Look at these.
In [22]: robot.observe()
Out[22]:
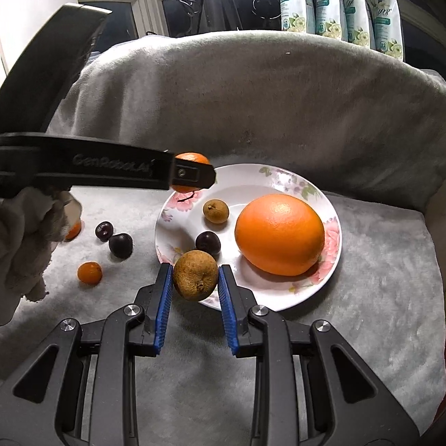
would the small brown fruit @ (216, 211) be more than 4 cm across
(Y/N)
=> N.
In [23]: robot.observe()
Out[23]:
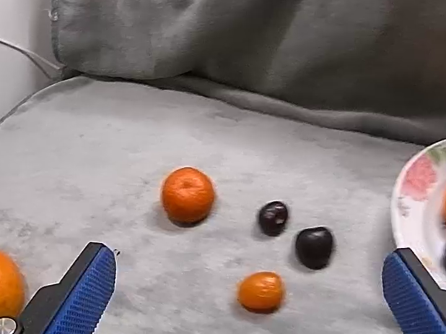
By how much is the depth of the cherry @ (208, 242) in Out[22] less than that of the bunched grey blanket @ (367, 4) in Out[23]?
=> 7.9 cm.
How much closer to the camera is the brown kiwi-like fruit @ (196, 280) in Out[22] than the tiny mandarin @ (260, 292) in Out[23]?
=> 10.2 cm.
